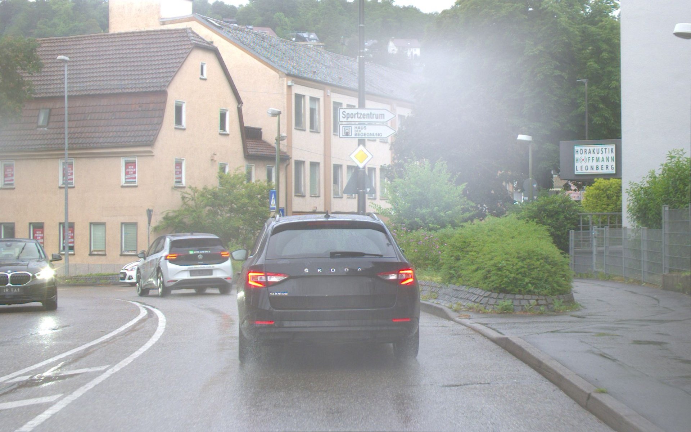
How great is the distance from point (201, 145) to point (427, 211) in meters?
28.9

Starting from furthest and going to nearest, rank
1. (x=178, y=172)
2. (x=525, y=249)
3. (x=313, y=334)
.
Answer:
1. (x=178, y=172)
2. (x=525, y=249)
3. (x=313, y=334)

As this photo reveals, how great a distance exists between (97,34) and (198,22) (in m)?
8.99

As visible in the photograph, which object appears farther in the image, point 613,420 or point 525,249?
point 525,249

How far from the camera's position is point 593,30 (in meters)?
64.8

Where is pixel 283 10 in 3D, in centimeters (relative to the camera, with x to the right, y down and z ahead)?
(-138, -462, 2863)

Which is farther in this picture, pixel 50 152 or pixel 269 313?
pixel 50 152

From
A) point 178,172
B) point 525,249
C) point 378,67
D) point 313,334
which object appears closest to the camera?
point 313,334

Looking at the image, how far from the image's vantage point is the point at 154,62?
59.5 m

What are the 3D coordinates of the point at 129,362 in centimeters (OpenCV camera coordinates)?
(-217, 153, 1256)

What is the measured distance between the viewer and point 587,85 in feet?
200

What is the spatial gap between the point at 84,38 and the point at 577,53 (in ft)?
82.6

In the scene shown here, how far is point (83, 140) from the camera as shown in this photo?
5840cm

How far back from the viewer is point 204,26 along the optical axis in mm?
70531

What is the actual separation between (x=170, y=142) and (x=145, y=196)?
2.77 m

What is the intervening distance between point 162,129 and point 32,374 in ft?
151

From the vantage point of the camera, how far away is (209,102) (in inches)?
2362

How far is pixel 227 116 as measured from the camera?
61431 millimetres

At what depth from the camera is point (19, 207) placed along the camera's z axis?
198 feet

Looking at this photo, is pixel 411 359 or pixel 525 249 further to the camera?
pixel 525 249

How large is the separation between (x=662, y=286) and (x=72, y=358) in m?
13.1

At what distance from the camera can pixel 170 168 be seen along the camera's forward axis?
57041 mm

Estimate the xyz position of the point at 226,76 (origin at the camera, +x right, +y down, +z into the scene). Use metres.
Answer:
(-5.80, -6.66, 61.42)
